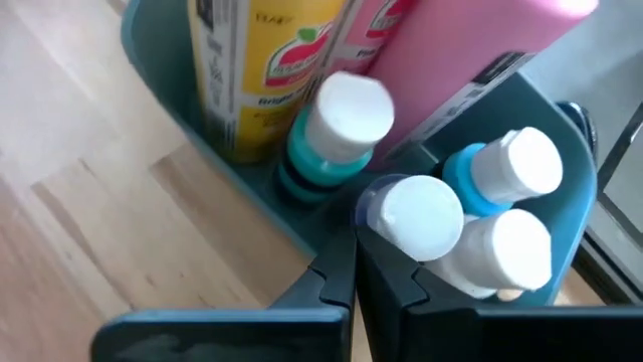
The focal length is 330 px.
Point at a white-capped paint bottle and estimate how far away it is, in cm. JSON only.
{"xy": [498, 259], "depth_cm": 10.8}
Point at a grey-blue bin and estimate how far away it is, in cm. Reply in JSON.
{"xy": [514, 109], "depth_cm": 18.1}
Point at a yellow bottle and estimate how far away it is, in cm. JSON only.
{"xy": [259, 38], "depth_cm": 9.3}
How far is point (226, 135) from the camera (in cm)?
15.5
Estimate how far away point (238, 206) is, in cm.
18.5
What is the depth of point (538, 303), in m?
0.134
